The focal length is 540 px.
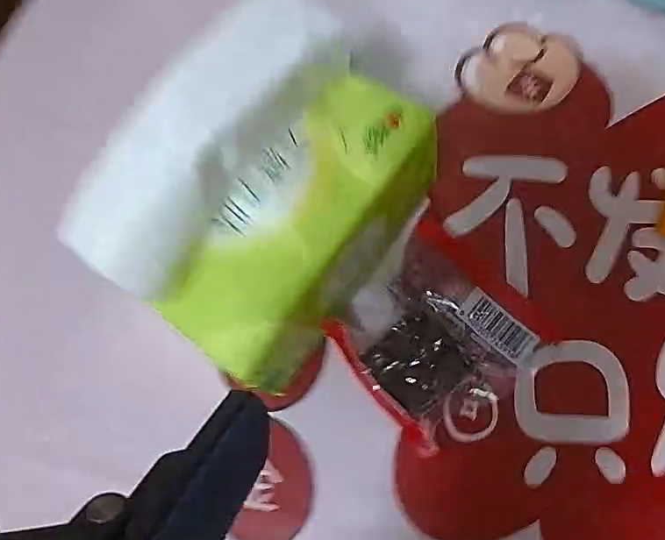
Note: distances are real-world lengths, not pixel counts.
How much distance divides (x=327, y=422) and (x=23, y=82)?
1.090 feet

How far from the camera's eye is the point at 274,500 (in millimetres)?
237

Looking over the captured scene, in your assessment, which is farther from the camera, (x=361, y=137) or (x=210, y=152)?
(x=361, y=137)

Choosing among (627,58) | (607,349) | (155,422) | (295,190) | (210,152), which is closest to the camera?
(210,152)

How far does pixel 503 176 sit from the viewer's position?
10.54 inches

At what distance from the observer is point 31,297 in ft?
0.949

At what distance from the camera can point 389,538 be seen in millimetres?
224

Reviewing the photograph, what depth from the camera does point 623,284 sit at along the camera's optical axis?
24.1 centimetres

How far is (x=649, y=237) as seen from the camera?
246mm

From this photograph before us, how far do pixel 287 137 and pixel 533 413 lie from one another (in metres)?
0.163

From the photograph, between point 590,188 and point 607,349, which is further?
point 590,188

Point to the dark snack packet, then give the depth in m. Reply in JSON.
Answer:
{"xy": [437, 350], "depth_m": 0.242}

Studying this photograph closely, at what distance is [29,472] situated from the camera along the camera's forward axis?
259mm

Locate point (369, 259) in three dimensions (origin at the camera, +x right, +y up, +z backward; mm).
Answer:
(17, 5, -245)

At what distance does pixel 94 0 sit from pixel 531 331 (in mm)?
396

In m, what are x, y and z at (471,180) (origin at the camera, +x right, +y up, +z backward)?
(0.071, 0.047, -0.270)

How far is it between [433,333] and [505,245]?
0.192 feet

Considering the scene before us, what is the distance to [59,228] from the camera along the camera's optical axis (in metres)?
0.300
